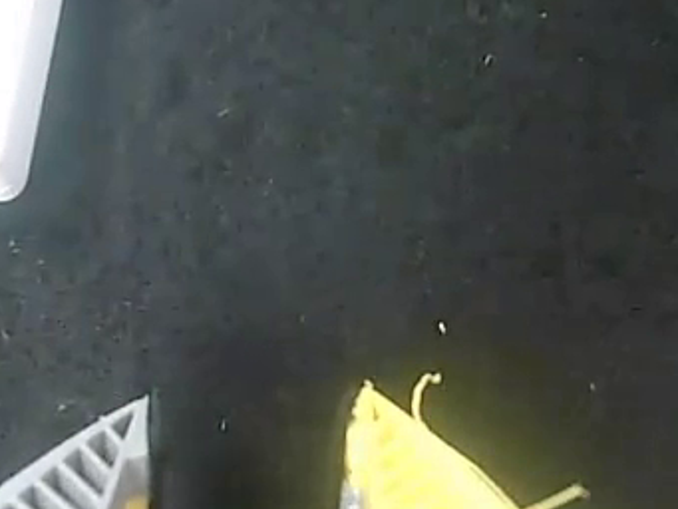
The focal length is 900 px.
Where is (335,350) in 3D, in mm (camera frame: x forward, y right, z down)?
(140, -1, 15)

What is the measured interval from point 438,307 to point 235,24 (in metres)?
0.054

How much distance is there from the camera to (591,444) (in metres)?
0.144

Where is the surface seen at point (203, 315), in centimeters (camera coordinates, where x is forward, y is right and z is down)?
(13.7, -2.1, 0.9)

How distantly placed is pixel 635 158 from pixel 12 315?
0.100 m

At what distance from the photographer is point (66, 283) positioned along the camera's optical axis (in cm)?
13.5

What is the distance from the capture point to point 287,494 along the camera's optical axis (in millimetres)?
137

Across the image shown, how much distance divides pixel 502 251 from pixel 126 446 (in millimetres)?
68

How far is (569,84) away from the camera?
149mm

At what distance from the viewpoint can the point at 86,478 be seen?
10.5 centimetres

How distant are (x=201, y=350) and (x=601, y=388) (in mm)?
62

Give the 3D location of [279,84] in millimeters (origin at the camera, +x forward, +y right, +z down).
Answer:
(143, -9, -27)

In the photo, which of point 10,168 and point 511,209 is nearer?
point 10,168

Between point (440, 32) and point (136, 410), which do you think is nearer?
point (136, 410)

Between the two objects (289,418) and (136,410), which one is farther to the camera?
(289,418)

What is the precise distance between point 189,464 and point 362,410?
0.105 ft

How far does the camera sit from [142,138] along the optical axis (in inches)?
5.46

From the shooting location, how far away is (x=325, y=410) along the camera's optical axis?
0.139 metres

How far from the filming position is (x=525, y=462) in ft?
0.466

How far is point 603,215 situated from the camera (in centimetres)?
14.8

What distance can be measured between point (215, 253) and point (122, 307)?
1.7 cm
